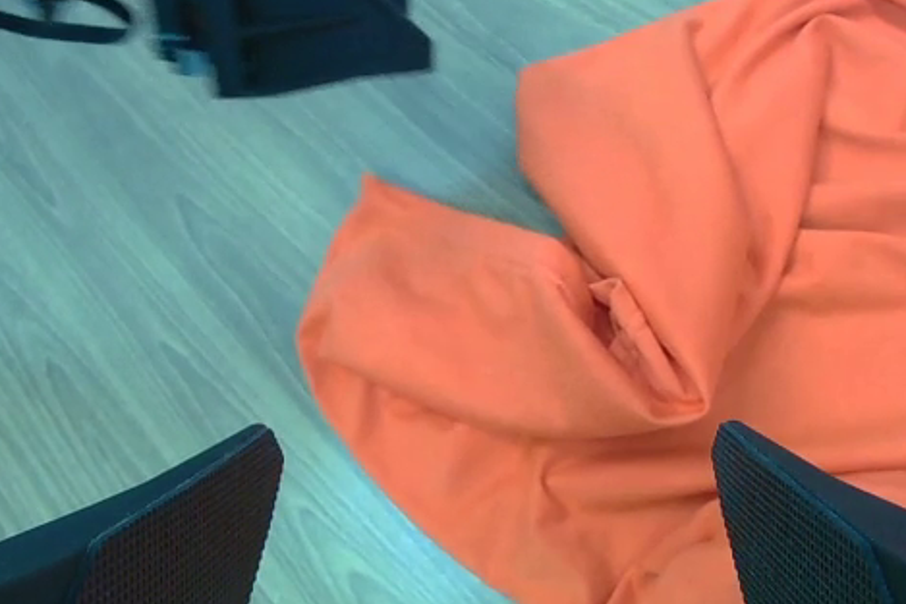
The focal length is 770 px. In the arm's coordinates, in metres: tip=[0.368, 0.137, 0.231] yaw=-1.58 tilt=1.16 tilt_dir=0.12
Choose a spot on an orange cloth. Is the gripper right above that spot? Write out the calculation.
Orange cloth: pixel (839, 192)
Where the gripper would land: (642, 501)
Offset right in the picture ≈ 0.098 m
Offset up in the picture ≈ 0.138 m
Picture right, in the arm's axes = (cos(yaw), sin(yaw)) = (cos(-1.58), sin(-1.58)) = (-0.009, -1.000)
Picture up, in the arm's axes = (-sin(yaw), cos(yaw)) = (1.000, -0.009)
Move = offset right × picture right + offset up × picture up = 0.098 × (-0.009, -1.000) + 0.138 × (1.000, -0.009) = (0.137, -0.099) m
New position = tip + move = (0.368, 0.137) + (0.137, -0.099) = (0.505, 0.038) m
Distance to move = √(0.137² + (-0.099)²) = 0.169 m
Lined up (within 0.02 m)? 0.169 ≥ 0.02, so no
